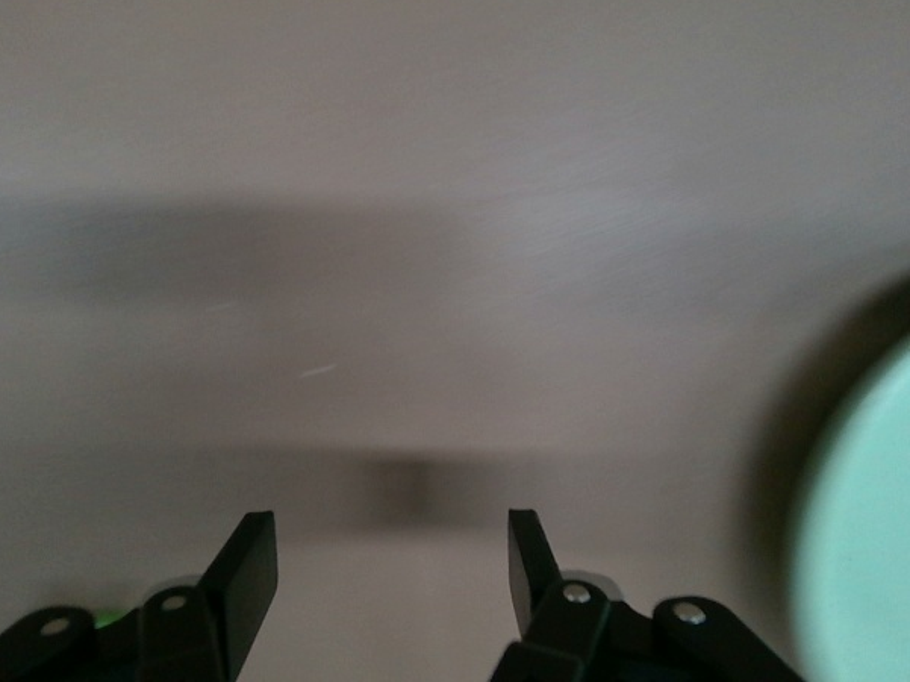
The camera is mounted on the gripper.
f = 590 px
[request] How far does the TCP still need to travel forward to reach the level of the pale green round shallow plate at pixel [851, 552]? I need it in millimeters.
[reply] 34
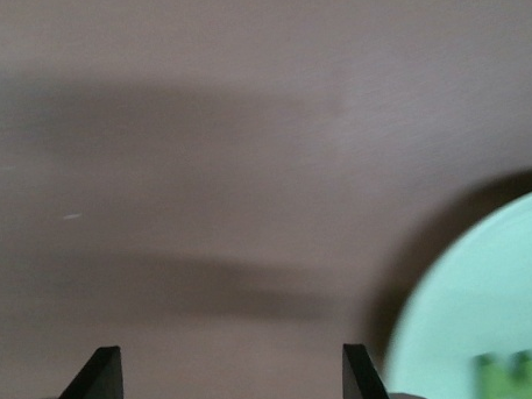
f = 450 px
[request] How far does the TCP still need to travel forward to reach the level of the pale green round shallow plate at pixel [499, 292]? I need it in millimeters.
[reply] 56
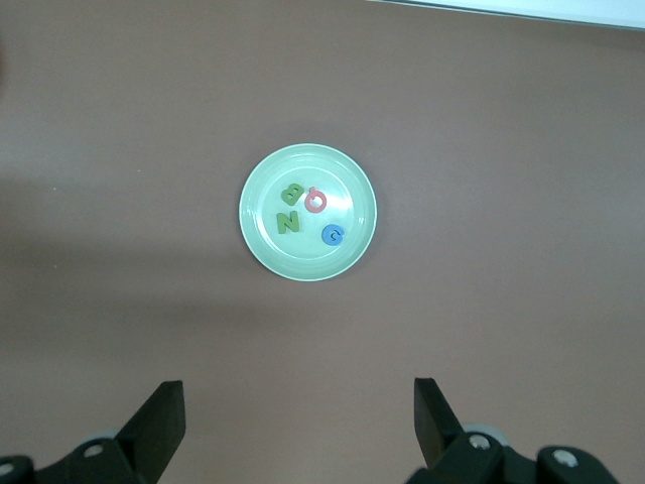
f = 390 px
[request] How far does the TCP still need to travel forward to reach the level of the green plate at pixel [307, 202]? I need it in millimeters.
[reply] 427
